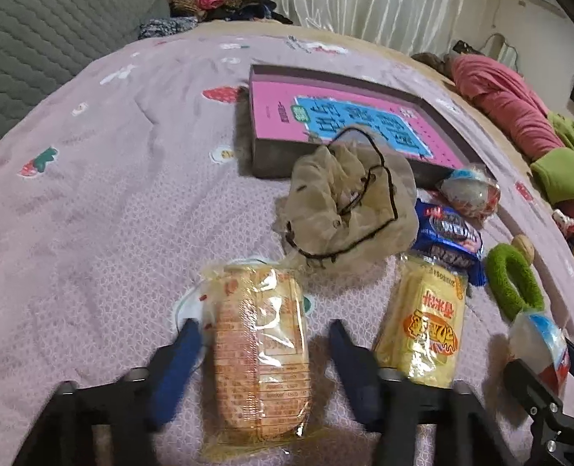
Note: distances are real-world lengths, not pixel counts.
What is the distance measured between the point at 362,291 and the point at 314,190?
6.7 cm

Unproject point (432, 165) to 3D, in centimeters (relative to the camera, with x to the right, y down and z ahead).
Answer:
(14.3, -6.8, 22.0)

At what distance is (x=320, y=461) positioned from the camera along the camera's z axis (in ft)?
0.263

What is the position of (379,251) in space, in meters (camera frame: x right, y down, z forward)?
(0.052, 0.010, 0.138)

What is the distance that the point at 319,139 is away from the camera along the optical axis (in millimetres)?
255

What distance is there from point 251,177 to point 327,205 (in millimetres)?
78

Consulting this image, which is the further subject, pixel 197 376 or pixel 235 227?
pixel 235 227

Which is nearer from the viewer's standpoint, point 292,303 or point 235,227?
point 292,303

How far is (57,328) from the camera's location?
91mm

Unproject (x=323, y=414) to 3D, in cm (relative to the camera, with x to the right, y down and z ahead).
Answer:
(1.9, 8.2, 9.6)

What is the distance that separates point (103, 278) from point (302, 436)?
0.437 feet

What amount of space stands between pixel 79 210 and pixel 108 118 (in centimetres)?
16.3

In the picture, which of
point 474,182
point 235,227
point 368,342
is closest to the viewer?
point 368,342

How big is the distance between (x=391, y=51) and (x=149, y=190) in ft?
5.138

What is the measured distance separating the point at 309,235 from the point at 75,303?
5.51 inches

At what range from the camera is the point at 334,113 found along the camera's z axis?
0.997 ft

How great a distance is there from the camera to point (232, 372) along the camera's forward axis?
0.088m

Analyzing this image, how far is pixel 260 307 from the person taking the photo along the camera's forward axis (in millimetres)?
105

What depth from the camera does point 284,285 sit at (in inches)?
4.50

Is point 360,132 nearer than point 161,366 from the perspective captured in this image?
No

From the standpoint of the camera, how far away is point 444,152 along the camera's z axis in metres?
0.305

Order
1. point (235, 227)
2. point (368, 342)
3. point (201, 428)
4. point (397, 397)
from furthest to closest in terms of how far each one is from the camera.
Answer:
point (235, 227)
point (368, 342)
point (201, 428)
point (397, 397)

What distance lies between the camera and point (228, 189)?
18.7 cm
